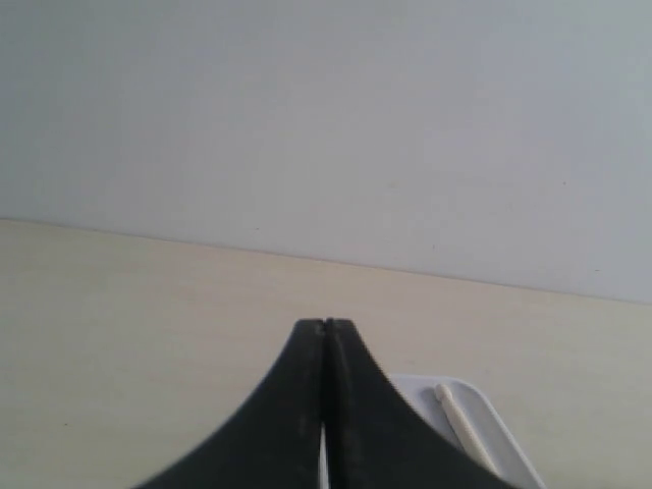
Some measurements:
[request] From the camera, how far is point (523,472)?
[reply] around 15.6 inches
[request] For point (598,277) and point (446,359), whose distance to the camera is larger?
[reply] point (598,277)
[request] Estimate the camera's range to point (208,359).
[reply] around 18.3 inches
